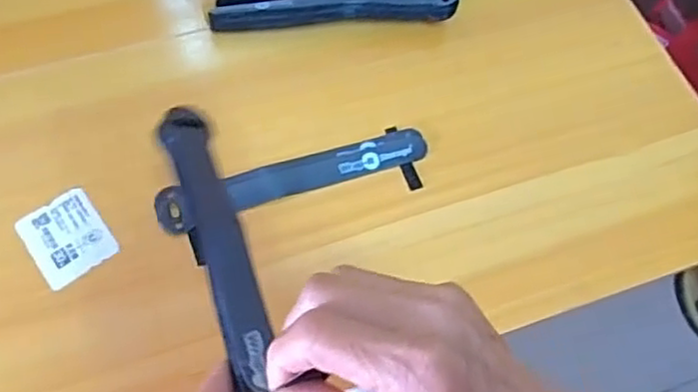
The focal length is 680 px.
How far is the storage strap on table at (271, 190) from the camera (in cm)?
48.8
